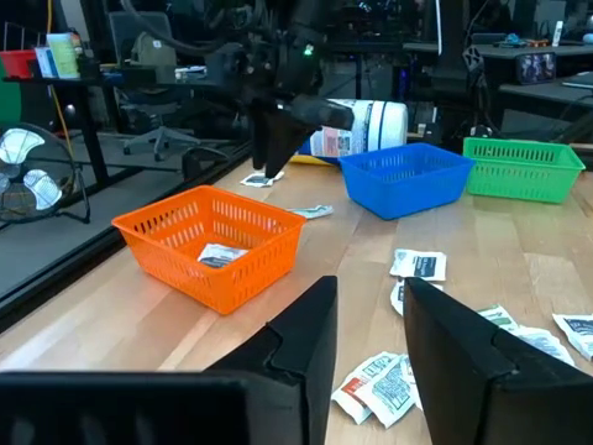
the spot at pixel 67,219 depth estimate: 2.158 metres
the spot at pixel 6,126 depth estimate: 2.165 metres
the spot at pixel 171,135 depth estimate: 3.226 metres
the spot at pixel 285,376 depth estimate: 0.057 metres
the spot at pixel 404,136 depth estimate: 0.598 metres
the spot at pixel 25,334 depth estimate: 0.346 metres
